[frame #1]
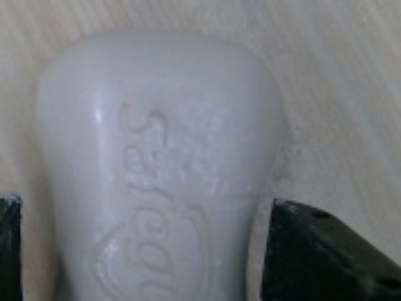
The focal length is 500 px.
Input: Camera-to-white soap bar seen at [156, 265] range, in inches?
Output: 3.5
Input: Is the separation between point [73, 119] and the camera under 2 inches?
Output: no
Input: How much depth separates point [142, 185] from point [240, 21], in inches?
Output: 1.6
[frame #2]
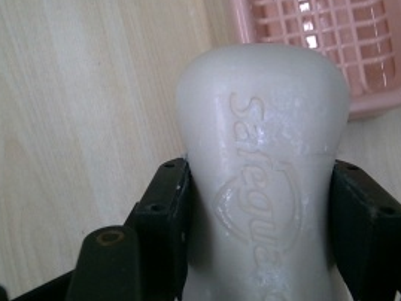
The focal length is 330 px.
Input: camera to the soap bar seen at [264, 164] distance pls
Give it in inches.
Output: 2.7
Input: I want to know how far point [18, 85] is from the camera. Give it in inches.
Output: 7.4
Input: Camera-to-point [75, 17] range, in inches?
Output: 7.4
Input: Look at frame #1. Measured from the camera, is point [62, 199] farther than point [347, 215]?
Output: no
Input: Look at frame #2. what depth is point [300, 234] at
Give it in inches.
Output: 2.6
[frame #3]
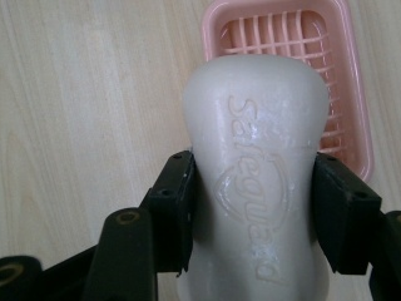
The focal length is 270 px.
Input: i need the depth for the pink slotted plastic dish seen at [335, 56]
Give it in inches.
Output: 6.0
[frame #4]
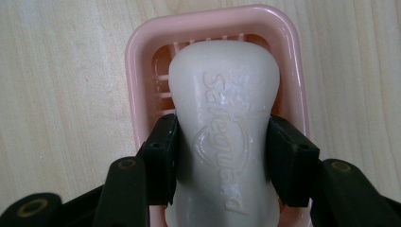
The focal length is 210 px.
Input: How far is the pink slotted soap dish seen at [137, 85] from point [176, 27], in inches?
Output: 1.3
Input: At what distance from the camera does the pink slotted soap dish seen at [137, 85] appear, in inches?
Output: 3.9
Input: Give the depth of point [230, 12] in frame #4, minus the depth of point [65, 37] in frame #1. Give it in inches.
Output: -0.9
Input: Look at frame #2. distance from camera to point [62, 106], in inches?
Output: 7.3
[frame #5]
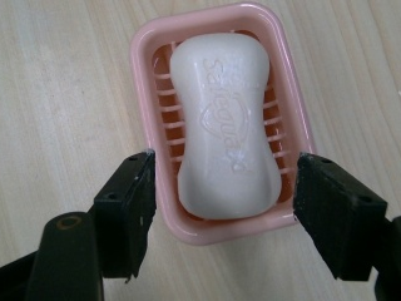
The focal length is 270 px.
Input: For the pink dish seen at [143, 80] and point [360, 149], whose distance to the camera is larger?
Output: point [360, 149]
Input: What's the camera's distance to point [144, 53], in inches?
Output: 5.7
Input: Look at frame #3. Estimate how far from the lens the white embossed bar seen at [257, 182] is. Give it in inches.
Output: 2.6
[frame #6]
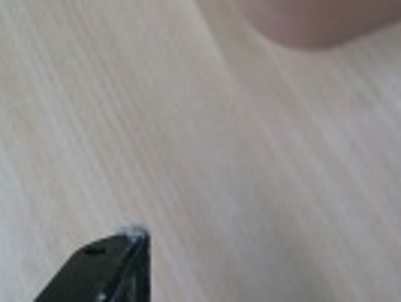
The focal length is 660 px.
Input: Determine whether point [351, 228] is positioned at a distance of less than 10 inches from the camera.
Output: yes
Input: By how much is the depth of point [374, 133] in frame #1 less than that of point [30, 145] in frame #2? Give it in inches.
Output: 2.0
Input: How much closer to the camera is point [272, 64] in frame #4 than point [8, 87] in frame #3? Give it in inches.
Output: 4.8
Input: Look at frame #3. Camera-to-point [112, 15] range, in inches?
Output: 7.5
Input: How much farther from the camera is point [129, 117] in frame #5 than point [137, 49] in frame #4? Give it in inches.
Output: 3.0
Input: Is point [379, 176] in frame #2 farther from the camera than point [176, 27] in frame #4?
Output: yes
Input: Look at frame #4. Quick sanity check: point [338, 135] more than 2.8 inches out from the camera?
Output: yes
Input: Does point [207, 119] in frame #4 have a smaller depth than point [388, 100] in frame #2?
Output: yes
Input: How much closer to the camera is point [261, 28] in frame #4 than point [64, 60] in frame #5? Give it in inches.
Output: 3.0
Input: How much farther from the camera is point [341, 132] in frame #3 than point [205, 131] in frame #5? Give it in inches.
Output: 1.1
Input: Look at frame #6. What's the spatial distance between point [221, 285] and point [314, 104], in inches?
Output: 2.1
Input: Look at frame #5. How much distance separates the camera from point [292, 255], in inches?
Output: 6.7
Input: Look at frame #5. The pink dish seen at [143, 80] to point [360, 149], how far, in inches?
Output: 5.6
